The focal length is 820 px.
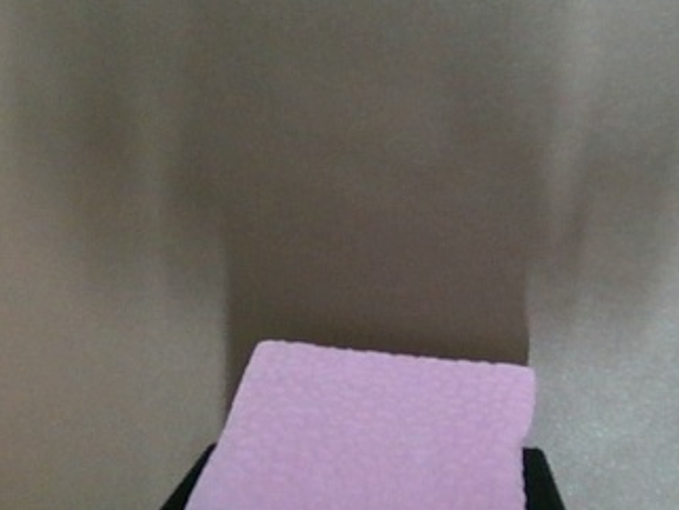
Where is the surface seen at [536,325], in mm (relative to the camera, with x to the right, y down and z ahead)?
(43, 15, 176)

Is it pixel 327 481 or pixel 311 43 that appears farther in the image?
pixel 311 43

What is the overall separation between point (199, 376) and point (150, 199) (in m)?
0.043

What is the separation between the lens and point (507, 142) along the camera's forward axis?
0.166 meters

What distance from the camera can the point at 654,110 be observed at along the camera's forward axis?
158 mm

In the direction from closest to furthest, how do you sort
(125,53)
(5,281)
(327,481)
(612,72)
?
(327,481)
(612,72)
(125,53)
(5,281)

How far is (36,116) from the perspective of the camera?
187 millimetres

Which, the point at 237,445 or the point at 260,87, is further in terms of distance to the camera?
the point at 260,87

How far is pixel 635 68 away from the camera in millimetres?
157

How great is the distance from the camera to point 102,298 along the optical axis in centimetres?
19.6

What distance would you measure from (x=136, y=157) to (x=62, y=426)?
0.232ft

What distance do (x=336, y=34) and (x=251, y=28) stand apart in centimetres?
1.8

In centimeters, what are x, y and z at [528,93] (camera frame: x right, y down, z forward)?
(3.9, -3.3, 16.3)

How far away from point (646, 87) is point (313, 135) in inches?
2.75

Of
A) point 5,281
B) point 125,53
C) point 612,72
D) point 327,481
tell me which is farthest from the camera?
point 5,281

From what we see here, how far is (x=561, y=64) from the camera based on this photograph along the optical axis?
6.29 inches

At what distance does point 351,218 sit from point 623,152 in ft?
0.194

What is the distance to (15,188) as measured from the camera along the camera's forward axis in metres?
0.193

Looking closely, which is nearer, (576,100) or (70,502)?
(576,100)

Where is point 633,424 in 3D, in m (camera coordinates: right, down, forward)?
(0.065, 0.038, 0.177)

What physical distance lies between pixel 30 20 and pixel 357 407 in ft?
0.360

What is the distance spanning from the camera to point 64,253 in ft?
0.639

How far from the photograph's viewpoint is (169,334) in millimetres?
195
